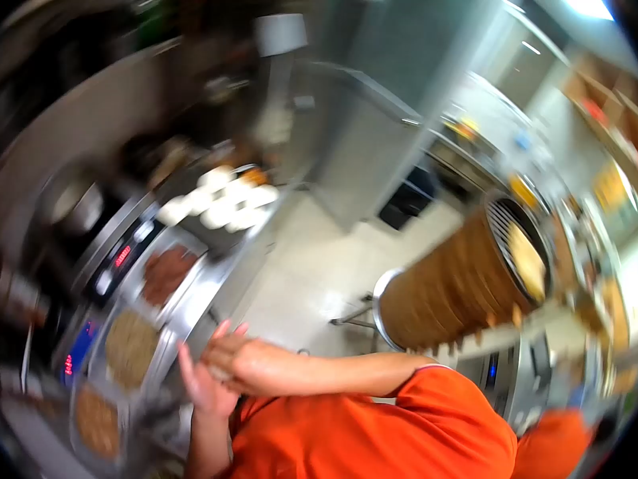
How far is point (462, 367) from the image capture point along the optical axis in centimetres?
144.5

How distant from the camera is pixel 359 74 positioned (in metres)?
1.11

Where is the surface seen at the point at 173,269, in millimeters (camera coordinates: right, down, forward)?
(-454, 98, 667)

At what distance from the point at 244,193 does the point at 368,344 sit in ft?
3.94

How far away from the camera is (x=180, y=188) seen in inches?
32.01

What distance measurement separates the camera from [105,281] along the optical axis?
0.54m

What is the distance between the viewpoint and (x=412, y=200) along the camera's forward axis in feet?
6.04

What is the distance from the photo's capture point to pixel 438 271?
2.603ft

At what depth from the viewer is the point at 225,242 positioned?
0.78 m

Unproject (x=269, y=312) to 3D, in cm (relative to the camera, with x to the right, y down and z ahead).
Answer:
(-30.1, 44.9, 145.6)

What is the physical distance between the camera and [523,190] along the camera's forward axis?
1.77 m

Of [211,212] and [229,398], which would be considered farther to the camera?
[211,212]

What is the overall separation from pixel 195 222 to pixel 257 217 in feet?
0.71

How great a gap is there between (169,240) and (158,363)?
15.96 inches

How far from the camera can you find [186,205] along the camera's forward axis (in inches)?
30.21

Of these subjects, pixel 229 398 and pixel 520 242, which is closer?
pixel 229 398

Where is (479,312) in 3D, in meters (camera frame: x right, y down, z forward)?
(0.532, 0.241, 0.658)

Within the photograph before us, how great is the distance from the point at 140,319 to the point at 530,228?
1445 millimetres

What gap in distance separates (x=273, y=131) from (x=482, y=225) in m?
0.78

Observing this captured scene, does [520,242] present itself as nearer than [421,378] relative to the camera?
No

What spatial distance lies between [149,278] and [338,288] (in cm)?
129.0
